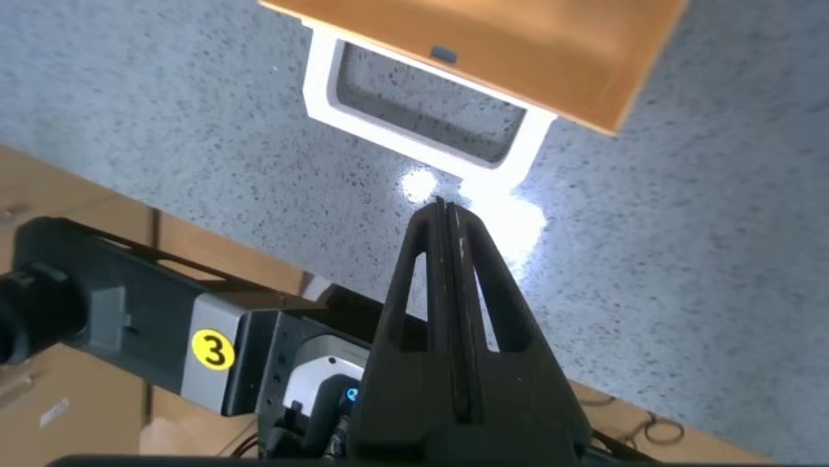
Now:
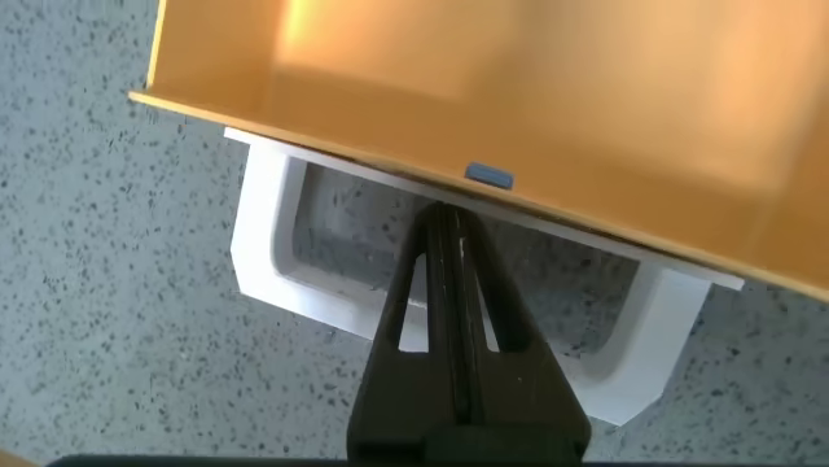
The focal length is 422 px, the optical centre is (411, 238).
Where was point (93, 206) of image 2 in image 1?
[206, 53]
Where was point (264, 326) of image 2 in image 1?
[315, 135]
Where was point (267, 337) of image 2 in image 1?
[316, 143]
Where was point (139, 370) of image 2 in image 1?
[238, 161]
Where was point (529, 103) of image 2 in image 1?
out of view
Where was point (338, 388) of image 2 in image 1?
[358, 175]
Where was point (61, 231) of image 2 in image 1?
[186, 69]
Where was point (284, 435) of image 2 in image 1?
[325, 203]
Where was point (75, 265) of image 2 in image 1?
[196, 92]
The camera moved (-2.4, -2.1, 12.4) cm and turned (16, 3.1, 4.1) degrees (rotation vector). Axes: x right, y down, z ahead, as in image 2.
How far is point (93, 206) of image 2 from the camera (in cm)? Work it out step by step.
Same point in image 1: (206, 53)
Lens distortion: small
With the camera's turn undone = (206, 53) rotated by (-16, -3.1, -4.1) degrees = (185, 193)
Parallax in x = 185 - 93 = 92 px
Pixels from centre = 185 - 411 = -226 px
Depth = (focal length * move right - pixels from centre * move ahead) / parallax = (422 * (-2.4) - (-226) * 12.4) / 92 = (-1012.8 - (-2802.4)) / 92 = 1789.6 / 92 = 19.5 cm
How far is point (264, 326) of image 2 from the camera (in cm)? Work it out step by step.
Same point in image 1: (315, 135)
Lens distortion: small
With the camera's turn undone = (315, 135) rotated by (-16, -3.1, -4.1) degrees = (290, 262)
Parallax in y = 262 - 326 = -64 px
Pixels from centre = 262 - 238 = 24 px
Depth = (focal length * move down - pixels from centre * move ahead) / parallax = (422 * (-2.1) - 24 * 12.4) / (-64) = (-886.2 - 297.6) / (-64) = -1183.8 / (-64) = 18.5 cm
